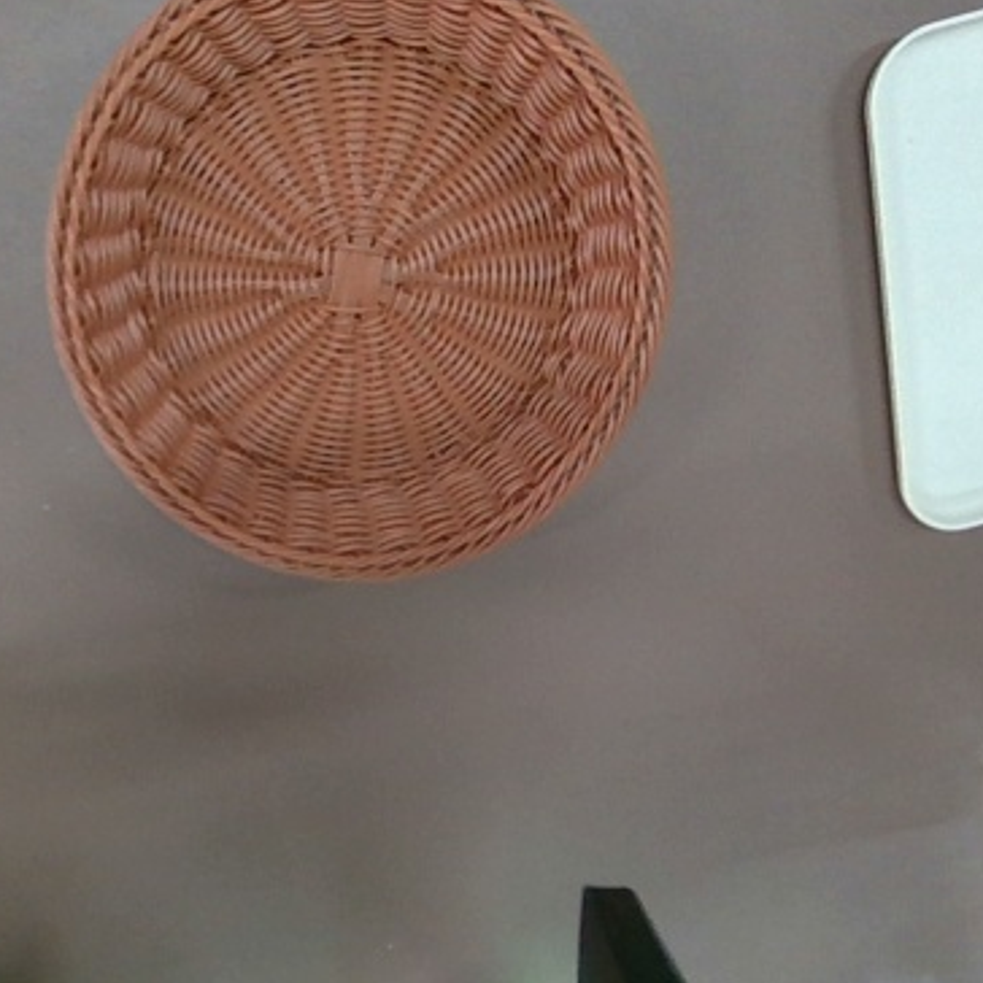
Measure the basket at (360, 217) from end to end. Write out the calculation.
Actual size: about 29.1 cm
Opposite edges: (135, 481), (584, 32)
Apparent size = sqrt((584 - 135)^2 + (481 - 32)^2) = 635 px
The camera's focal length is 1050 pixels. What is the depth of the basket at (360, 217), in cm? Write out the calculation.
Distance from the camera = focal length * actual size / apparent size = 1050 * 29.1 / 635 = 48.1 cm
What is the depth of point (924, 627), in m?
0.621
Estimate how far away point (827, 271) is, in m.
0.551
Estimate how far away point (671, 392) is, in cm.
56.9
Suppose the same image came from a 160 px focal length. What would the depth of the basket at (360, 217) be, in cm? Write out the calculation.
Distance from the camera = focal length * actual size / apparent size = 160 * 29.1 / 635 = 7.3 cm
